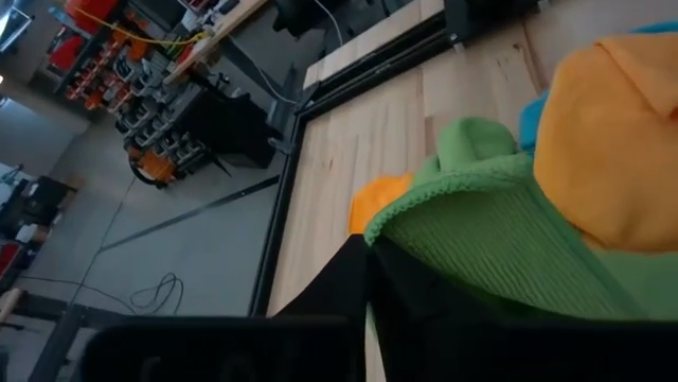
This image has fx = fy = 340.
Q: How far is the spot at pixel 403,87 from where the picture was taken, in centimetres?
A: Roughly 52.1 centimetres.
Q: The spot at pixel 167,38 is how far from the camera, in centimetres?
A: About 221.3 centimetres from the camera.
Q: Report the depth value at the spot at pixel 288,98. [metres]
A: 2.493 metres or so.
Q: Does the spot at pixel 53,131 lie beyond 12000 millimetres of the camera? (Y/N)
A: N
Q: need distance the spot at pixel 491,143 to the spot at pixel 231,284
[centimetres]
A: ~188.3 centimetres
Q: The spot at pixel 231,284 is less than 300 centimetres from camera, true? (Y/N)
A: Y
